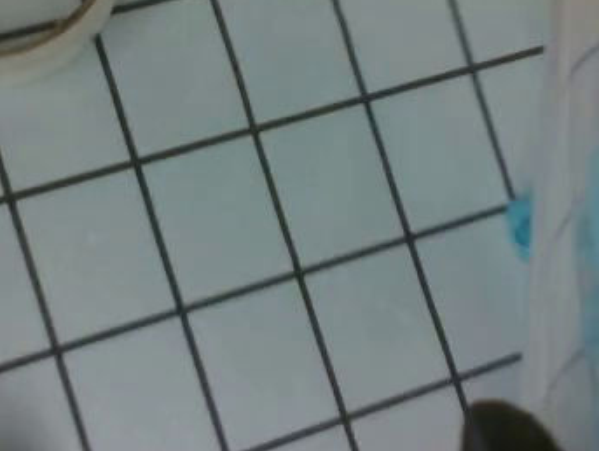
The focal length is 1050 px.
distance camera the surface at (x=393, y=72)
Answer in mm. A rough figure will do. 393 mm
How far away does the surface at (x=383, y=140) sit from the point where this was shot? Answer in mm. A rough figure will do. 387 mm
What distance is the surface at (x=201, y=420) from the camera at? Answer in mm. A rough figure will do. 349 mm
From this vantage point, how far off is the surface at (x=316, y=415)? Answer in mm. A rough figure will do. 361 mm
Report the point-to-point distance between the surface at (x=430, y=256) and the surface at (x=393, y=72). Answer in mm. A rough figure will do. 69 mm
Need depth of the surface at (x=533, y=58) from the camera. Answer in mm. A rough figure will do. 411 mm
